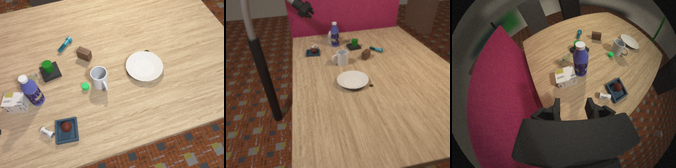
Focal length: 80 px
**Question:** Say the depth of the mug near (618, 48).
A: 30 cm
B: 43 cm
**Answer:** A: 30 cm

**Question:** Find the depth of the tray near (615, 94).
A: 28 cm
B: 14 cm
C: 3 cm
D: 7 cm
**Answer:** A: 28 cm

**Question:** Estimate the true distance between the tray near (615, 94) and the mug near (618, 48).
A: 15 cm
B: 24 cm
C: 10 cm
D: 37 cm
**Answer:** B: 24 cm

**Question:** Depth to the card near (565, 60), please.
A: 63 cm
B: 25 cm
C: 16 cm
D: 40 cm
**Answer:** D: 40 cm

